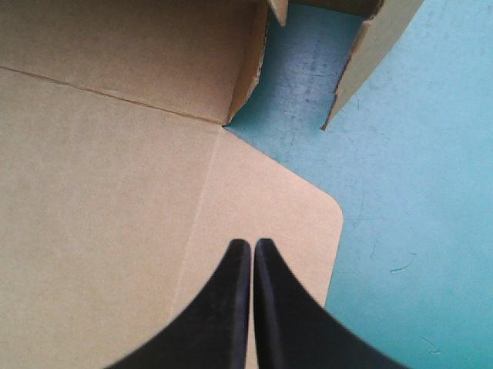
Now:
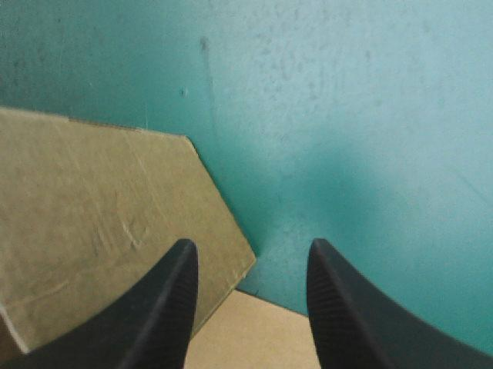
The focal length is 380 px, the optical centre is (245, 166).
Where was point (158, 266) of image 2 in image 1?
on the gripper
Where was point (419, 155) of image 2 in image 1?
out of view
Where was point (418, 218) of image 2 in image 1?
[480, 165]
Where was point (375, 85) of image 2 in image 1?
[484, 38]
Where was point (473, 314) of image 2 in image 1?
out of view
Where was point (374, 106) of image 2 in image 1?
[477, 55]
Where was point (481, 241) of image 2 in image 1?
out of view
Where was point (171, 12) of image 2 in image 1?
out of view
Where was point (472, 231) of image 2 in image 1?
out of view
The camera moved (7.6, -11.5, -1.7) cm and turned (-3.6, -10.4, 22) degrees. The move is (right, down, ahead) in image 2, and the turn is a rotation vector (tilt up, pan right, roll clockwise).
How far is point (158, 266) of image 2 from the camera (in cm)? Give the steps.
Match in image 1: it moves with the camera, so can't triangulate
Depth ≈ 9.9 cm
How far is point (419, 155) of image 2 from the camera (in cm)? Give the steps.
Match in image 1: out of view, so can't triangulate
Depth ≈ 23.7 cm
